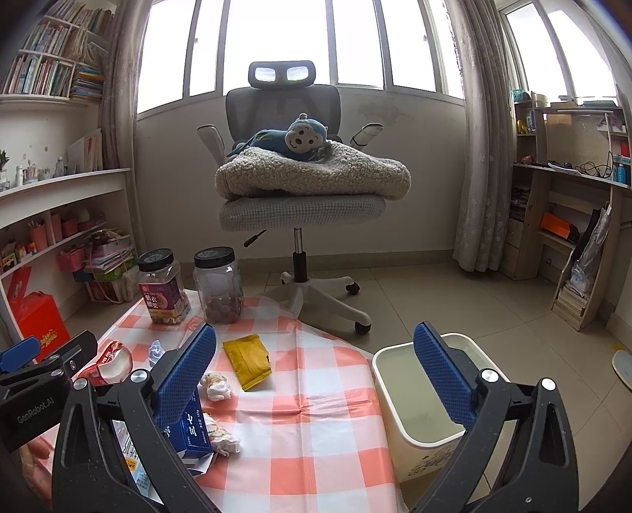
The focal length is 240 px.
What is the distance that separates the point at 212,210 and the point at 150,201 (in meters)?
0.45

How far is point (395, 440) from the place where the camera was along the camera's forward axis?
25.7cm

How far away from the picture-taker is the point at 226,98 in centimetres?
84.0

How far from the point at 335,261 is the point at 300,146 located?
0.90 metres

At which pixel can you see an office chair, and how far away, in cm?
[300, 205], 58.5 cm

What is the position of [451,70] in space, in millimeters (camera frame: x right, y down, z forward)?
(923, -1277, 1087)

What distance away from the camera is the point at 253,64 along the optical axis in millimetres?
828

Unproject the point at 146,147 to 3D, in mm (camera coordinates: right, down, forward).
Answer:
(-1049, -682, 1121)

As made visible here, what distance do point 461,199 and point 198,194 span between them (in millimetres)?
1532

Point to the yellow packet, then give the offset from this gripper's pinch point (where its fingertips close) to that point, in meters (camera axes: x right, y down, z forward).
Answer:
[249,359], offset (-0.115, 0.138, 0.253)

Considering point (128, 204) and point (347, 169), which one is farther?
point (128, 204)

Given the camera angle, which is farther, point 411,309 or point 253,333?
point 411,309

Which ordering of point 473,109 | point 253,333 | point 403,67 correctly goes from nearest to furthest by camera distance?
point 253,333 → point 473,109 → point 403,67

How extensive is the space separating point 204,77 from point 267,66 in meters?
0.51

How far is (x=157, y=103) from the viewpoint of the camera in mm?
1060

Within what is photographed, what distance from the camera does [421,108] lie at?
3.820 feet

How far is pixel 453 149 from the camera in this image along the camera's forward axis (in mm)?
1252

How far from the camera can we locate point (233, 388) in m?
0.34

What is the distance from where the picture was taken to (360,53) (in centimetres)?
106.9

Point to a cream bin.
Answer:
(427, 399)
